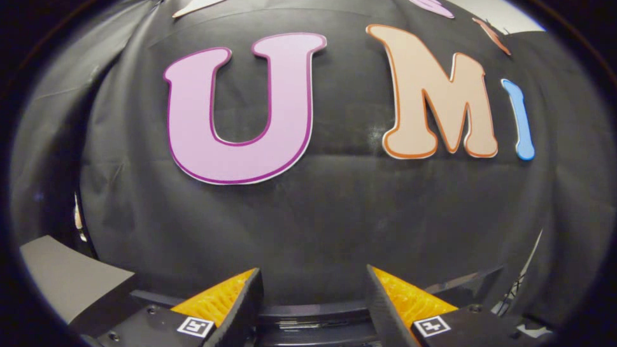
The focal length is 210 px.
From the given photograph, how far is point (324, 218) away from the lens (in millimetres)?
312

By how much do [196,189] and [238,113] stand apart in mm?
159

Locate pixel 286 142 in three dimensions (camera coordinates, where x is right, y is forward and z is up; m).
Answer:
(-0.032, 0.304, 0.052)

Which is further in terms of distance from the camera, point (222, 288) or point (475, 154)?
point (475, 154)

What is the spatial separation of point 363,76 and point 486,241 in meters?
0.455

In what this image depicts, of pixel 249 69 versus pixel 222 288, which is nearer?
pixel 222 288

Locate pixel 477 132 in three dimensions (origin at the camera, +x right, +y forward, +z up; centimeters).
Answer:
(32.6, 30.4, 10.4)

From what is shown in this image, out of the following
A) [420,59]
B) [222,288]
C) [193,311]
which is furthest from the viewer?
[420,59]

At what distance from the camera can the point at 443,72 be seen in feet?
0.964

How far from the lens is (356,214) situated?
0.312 meters

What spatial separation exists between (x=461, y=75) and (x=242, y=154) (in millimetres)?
457

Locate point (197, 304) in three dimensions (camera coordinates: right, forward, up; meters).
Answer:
(-0.061, 0.077, -0.076)

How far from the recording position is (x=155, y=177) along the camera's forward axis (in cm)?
32.2

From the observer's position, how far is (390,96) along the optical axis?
29.9 cm

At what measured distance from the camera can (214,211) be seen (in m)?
0.315

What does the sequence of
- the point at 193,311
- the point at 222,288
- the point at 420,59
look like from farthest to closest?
the point at 420,59 > the point at 222,288 > the point at 193,311

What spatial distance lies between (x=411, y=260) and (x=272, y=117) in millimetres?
361

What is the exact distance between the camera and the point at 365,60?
0.296 meters

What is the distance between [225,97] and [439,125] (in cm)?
36.1

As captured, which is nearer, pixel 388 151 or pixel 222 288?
pixel 222 288

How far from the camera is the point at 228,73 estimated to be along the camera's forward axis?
0.305 metres

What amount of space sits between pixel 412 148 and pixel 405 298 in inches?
10.79

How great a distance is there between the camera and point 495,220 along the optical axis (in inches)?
12.02
